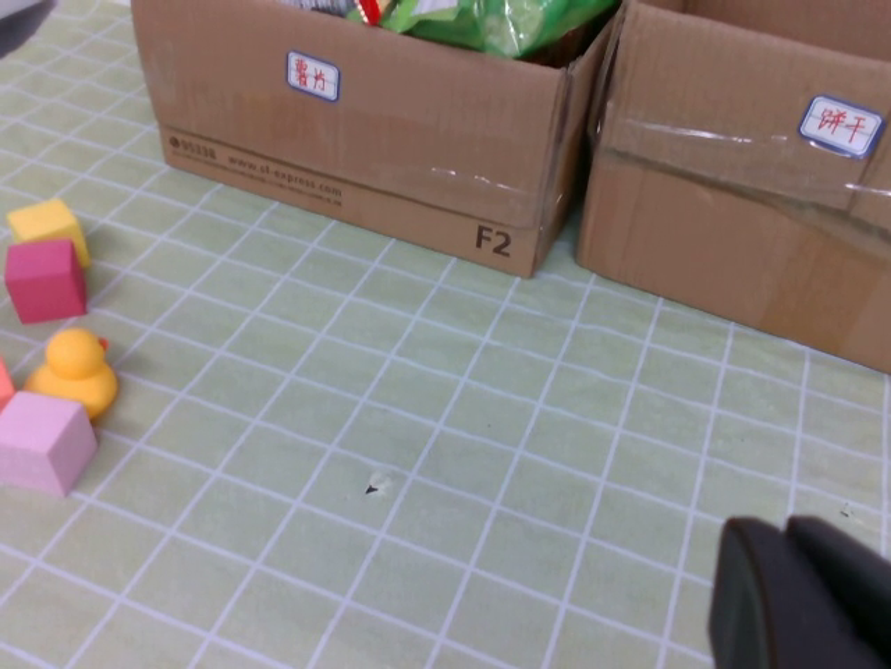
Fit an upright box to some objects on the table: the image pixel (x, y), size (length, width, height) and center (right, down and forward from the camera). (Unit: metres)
yellow rubber duck: [75, 368]; [0.042, 0.029, 0.041]; [-0.202, 0.024, 0.461] m

